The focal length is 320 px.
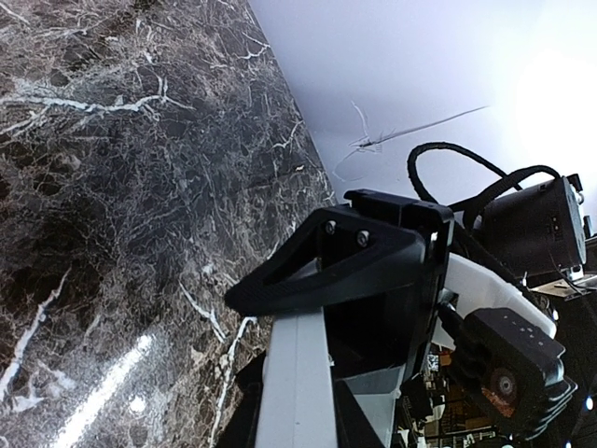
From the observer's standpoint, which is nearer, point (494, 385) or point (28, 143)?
point (494, 385)

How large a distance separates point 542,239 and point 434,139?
0.583m

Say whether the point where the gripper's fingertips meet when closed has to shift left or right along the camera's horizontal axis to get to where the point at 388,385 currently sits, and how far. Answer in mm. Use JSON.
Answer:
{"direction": "right", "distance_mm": 48}

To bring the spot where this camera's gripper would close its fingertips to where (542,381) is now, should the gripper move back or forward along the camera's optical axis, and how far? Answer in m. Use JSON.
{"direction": "back", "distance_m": 0.019}

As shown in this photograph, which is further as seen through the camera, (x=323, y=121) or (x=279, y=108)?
(x=323, y=121)

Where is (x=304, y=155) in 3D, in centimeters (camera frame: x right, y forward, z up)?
(2.6, 59.1, 13.1)

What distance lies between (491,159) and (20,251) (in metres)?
0.820

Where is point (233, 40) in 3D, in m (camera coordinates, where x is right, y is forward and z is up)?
(-0.091, 0.446, 0.294)

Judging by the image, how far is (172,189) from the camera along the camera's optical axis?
0.875ft

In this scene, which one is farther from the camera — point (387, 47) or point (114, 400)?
point (387, 47)

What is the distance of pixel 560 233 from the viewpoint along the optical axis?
0.133m

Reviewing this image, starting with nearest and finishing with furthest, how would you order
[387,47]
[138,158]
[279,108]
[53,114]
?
[53,114]
[138,158]
[279,108]
[387,47]

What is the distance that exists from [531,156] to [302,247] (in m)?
0.752

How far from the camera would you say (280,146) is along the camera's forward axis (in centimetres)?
50.2

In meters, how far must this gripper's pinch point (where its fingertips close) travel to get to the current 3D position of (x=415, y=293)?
0.073

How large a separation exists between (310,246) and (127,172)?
0.537ft

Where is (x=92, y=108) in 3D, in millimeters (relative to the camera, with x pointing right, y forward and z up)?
(-151, 202, 89)

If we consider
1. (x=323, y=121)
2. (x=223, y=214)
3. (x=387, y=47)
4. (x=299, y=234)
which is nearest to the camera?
(x=299, y=234)

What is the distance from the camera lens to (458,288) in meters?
0.152

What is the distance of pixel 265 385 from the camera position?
0.081 meters

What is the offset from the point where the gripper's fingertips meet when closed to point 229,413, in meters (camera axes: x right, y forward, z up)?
(-0.057, 0.158, -0.115)

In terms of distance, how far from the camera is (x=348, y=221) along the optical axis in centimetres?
14.2

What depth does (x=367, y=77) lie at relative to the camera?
0.631m

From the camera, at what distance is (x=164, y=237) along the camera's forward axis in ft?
0.807

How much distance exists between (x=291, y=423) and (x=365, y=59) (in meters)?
0.696

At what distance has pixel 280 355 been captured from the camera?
0.308ft

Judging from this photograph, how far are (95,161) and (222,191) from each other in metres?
0.152
